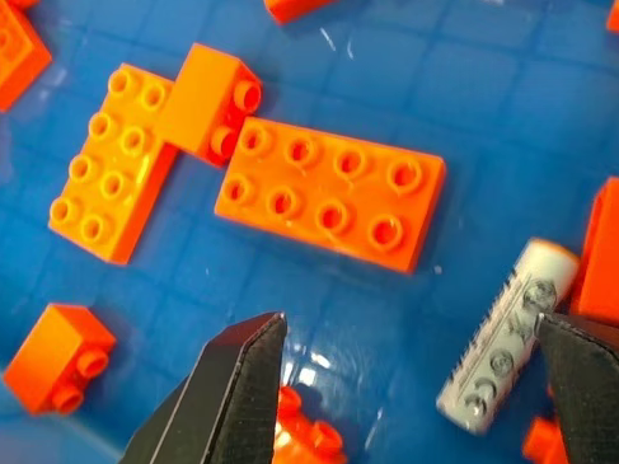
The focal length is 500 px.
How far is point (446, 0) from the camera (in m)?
0.148
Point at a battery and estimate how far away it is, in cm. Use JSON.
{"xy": [479, 385], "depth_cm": 11.9}
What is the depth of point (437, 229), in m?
0.137
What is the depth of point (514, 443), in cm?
12.3
